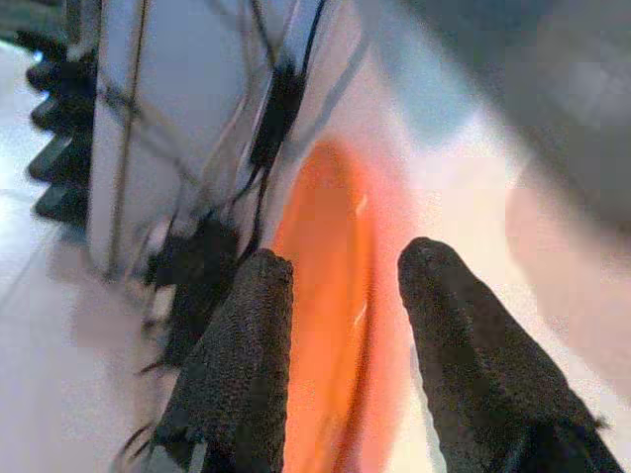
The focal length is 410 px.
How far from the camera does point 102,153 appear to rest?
553 millimetres

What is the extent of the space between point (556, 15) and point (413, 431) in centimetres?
13.4

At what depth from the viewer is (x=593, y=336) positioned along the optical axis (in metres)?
0.081

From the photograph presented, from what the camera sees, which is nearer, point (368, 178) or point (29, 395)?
point (368, 178)

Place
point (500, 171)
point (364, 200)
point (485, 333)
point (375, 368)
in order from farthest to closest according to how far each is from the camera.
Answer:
point (364, 200), point (375, 368), point (500, 171), point (485, 333)

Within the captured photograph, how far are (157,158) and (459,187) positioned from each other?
20.42 inches

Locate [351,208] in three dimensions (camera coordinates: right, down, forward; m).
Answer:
(0.018, -0.014, 0.205)

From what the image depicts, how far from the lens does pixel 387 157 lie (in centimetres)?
19.8

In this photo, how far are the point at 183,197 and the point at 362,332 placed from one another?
0.511 m

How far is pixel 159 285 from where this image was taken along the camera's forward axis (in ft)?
1.921

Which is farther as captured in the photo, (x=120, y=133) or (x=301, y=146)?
(x=120, y=133)

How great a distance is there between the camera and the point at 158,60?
47.3 centimetres

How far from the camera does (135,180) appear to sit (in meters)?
0.599

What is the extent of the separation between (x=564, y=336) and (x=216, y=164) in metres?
0.540

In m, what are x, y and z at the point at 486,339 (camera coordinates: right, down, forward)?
(0.029, 0.017, 0.066)

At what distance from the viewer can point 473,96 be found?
141 mm

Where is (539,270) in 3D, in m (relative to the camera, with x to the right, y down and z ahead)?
(0.055, 0.008, 0.097)

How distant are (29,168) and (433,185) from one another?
68.8cm

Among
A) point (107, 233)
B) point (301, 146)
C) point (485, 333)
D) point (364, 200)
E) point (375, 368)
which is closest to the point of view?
point (485, 333)

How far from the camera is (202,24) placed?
44.6cm

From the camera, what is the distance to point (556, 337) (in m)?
0.089

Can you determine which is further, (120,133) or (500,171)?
(120,133)
